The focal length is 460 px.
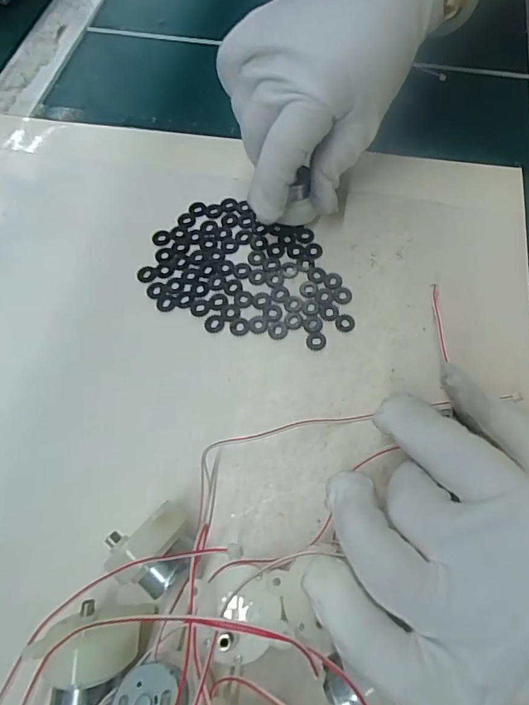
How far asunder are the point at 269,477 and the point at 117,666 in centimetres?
8.5

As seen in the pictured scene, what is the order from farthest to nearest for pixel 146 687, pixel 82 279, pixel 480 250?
pixel 82 279 → pixel 480 250 → pixel 146 687

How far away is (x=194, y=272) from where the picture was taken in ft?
0.914

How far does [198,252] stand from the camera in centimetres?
28.2

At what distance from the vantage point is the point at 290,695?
0.207 m

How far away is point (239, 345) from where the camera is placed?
0.849ft

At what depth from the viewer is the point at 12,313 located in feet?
0.944

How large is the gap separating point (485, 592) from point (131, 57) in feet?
1.337

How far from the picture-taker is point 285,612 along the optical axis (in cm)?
19.3

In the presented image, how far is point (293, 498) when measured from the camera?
22.8 centimetres

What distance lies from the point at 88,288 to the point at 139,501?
123 millimetres

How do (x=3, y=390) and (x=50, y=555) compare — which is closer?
(x=50, y=555)

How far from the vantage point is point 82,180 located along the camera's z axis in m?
0.319

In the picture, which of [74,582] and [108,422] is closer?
[74,582]

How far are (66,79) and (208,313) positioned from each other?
228 millimetres

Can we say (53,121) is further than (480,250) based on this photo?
Yes

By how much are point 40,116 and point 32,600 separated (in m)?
0.295

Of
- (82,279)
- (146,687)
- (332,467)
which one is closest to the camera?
(146,687)

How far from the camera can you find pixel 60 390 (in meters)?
0.273

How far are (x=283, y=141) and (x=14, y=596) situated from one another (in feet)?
0.785

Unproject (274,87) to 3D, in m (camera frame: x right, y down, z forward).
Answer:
(0.007, -0.134, 0.220)

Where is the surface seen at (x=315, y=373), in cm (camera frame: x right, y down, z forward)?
(3.1, 0.9, 24.8)

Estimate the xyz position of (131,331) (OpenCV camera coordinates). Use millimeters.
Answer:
(-67, -15, 273)
